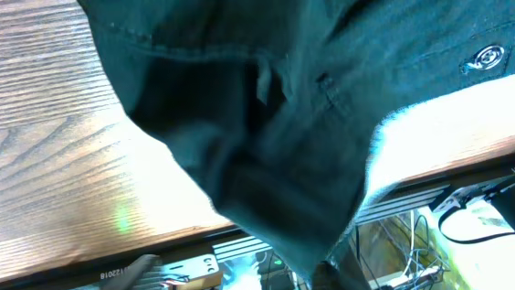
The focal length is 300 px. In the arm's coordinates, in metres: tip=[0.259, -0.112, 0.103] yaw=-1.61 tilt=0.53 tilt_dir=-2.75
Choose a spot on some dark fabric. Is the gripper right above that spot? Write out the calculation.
Dark fabric: at (262, 82)
Going straight down, the gripper lands at: (189, 68)
Gap right in the image ~ 0.039 m
Gap up in the image ~ -0.011 m
Image right, in the arm's axes = (cos(yaw), sin(yaw)) = (cos(-1.61), sin(-1.61)) = (-0.039, -0.999)
Image up, in the arm's axes = (-sin(yaw), cos(yaw)) = (0.999, -0.039)
Move = gap right * image right + gap up * image up = 0.039 * (-0.039, -0.999) + (-0.011) * (0.999, -0.039) = (-0.013, -0.039) m
Goal = tip + move = (0.259, -0.112) + (-0.013, -0.039) = (0.246, -0.151) m
Length of the move = sqrt((-0.013)**2 + (-0.039)**2) = 0.041 m
Lined up (within 0.02 m)? 0.041 >= 0.02, so no
